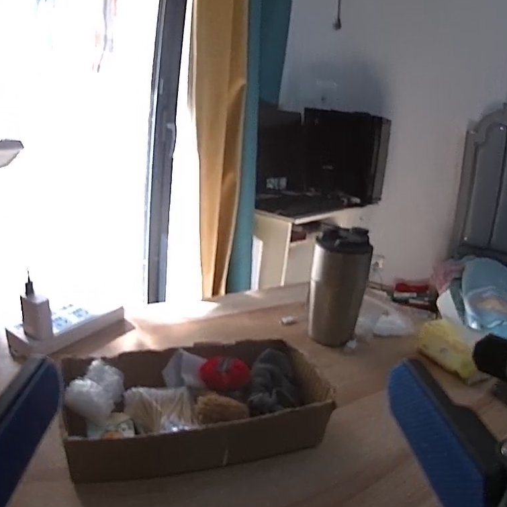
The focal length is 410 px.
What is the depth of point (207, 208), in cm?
122.2
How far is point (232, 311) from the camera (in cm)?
70.3
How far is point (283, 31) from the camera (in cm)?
171.8
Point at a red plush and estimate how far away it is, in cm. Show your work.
Pixel: (221, 373)
Endpoints: (199, 375), (250, 375)
Apparent size = 250 - 199 = 51 px
True size: about 5.3 cm
Depth = focal length * true size / apparent size = 410 * 5.3 / 51 = 42.6 cm
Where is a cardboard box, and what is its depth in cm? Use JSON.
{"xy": [229, 443], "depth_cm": 34.4}
